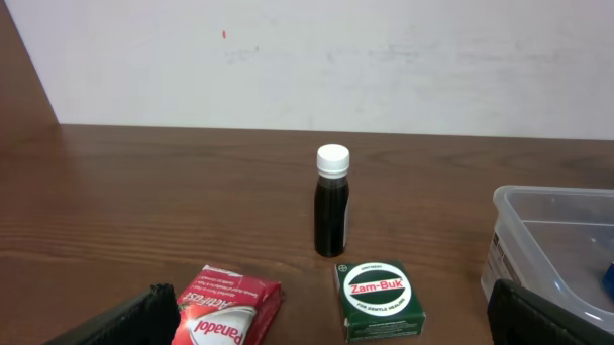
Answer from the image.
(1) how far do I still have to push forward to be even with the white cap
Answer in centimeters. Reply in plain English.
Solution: The along-axis distance from the fingertips to the white cap works out to 20.0 cm.
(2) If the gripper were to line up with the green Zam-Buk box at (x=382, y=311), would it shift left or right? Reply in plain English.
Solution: The green Zam-Buk box is positioned to the gripper's right.
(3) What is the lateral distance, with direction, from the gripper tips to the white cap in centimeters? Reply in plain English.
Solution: The arm's lateral step to align the jaws with the white cap is 0.8 cm to the right.
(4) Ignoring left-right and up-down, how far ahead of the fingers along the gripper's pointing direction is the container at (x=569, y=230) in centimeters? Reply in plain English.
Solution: To be level with the container at (x=569, y=230), the gripper must still advance 16.8 cm.
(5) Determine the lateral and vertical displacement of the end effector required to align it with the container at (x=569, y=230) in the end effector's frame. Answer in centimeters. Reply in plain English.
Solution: Aligning the claw with the container at (x=569, y=230) in the gripper frame takes 21.5 cm to the right and 9.1 cm down.
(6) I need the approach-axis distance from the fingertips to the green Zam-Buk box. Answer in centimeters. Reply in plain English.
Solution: Moving straight along its axis, the tool tip reaches the level of the green Zam-Buk box after 11.7 cm.
